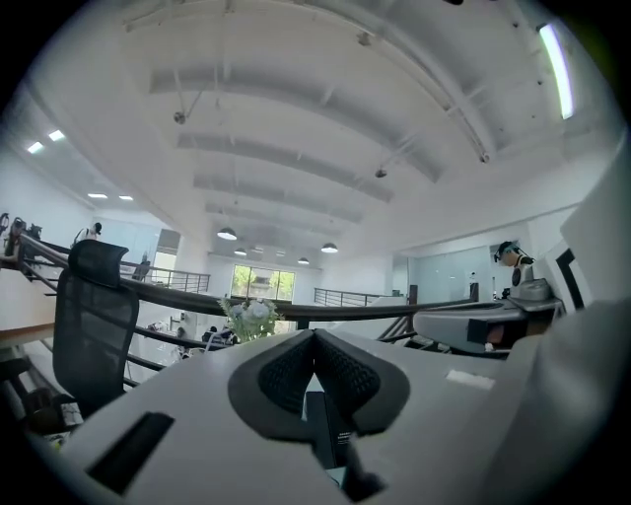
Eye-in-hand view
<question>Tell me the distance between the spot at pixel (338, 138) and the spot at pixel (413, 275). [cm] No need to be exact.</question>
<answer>Approximately 430 centimetres</answer>
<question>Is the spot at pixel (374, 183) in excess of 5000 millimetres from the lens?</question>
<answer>No</answer>
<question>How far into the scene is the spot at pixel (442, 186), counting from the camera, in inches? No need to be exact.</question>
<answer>Approximately 98 inches</answer>
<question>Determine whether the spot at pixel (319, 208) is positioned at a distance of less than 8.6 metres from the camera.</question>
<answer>Yes</answer>
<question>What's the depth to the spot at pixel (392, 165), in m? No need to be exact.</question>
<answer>Approximately 2.64 metres</answer>
